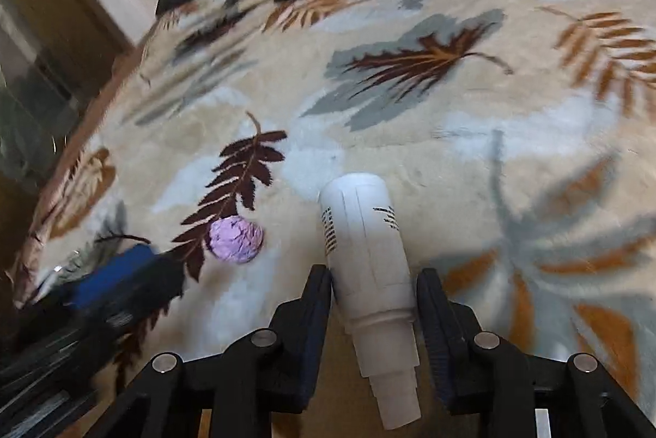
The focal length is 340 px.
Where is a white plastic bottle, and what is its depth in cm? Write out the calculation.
Pixel: (372, 281)
Endpoints: (340, 309), (413, 291)
Span in the image = sqrt((413 - 340)^2 + (309 - 291)^2) = 75 px
Physical span ≈ 2.6 cm
Distance from the camera = focal length * physical span / span in the image = 340 * 2.6 / 75 = 11.8 cm
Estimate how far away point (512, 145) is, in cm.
16.6
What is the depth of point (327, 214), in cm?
12.9
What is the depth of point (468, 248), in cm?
14.6
